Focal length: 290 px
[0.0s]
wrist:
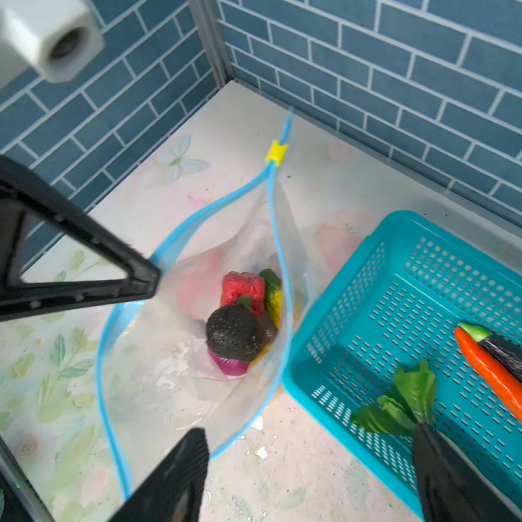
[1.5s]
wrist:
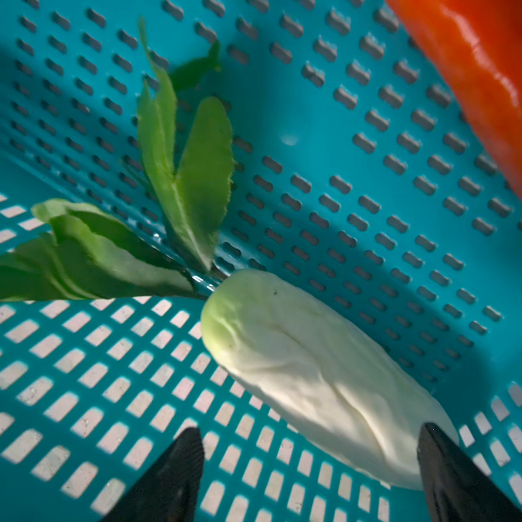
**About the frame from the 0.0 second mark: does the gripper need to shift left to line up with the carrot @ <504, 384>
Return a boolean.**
false

